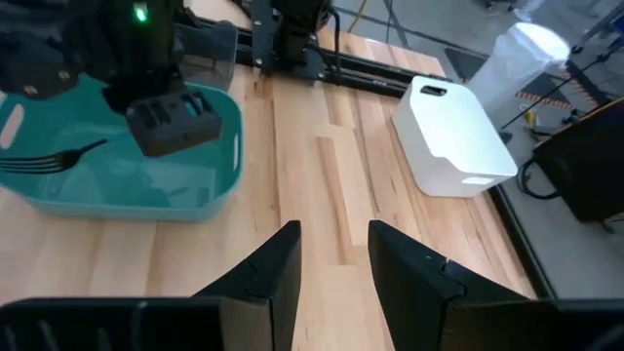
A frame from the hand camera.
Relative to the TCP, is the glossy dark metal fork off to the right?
no
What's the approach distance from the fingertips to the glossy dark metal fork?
About 18.3 centimetres.
